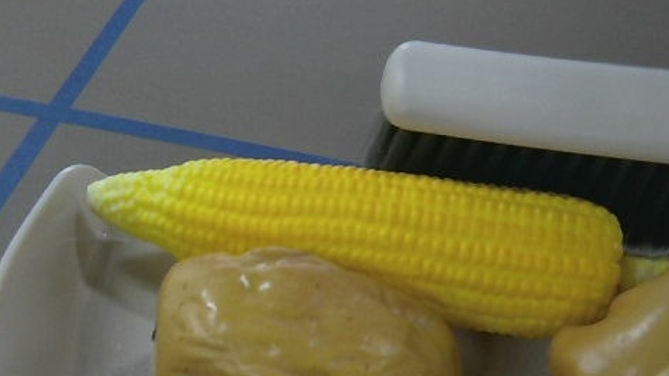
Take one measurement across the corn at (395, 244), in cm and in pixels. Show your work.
True span ≈ 17.4 cm
Edges: (88, 199), (617, 277)
Span in the image = sqrt((617 - 88)^2 + (277 - 199)^2) = 535 px
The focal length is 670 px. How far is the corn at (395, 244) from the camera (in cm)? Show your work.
Distance = focal length * true span / span in the image = 670 * 17.4 / 535 = 21.8 cm
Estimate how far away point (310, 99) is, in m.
0.323
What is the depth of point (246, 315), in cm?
17.6
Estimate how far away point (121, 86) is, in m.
0.318
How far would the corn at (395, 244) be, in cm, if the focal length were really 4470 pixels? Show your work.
Distance = focal length * true span / span in the image = 4470 * 17.4 / 535 = 145.4 cm
